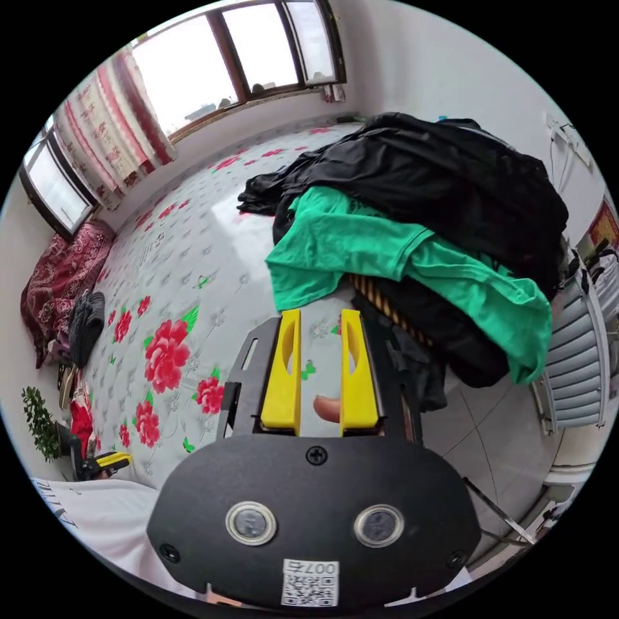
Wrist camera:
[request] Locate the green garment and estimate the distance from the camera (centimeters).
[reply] (387, 258), 25 cm
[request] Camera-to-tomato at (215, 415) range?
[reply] not found
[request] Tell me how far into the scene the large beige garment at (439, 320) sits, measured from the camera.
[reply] not in view
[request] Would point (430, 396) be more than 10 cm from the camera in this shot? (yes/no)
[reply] yes
